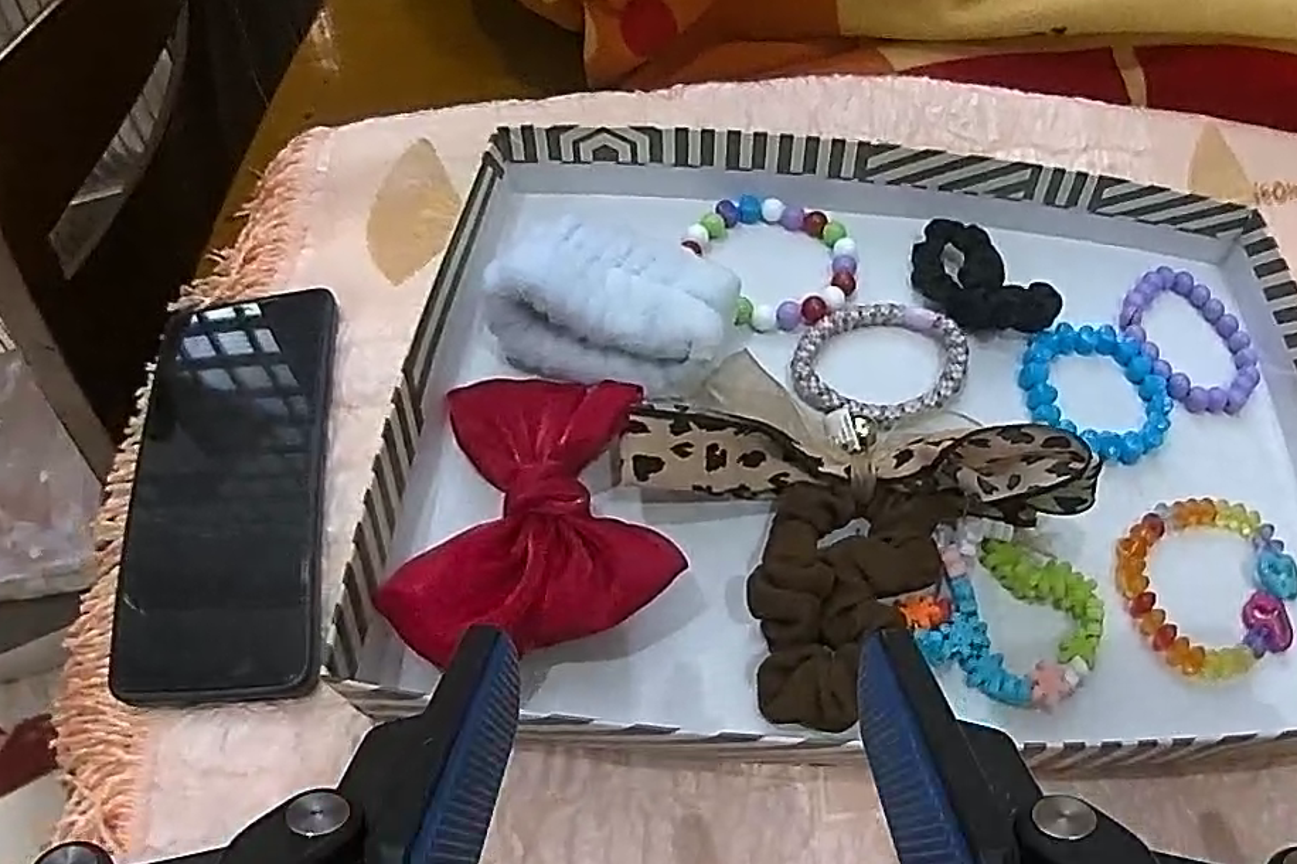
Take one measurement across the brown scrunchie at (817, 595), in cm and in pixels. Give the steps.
Real size ~ 4.2 cm
Edge pixels: (760, 565), (899, 621)
Size in the image = sqrt((899 - 760)**2 + (621 - 565)**2) = 150 px
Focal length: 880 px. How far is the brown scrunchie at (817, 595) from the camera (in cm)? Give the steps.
Distance from the camera = focal length * real size / size in the image = 880 * 4.2 / 150 = 24.6 cm
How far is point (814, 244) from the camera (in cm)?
33.3
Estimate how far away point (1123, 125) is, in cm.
35.5
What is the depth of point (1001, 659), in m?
0.237
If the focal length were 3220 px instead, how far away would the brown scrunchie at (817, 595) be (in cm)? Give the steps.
Distance from the camera = focal length * real size / size in the image = 3220 * 4.2 / 150 = 90.2 cm
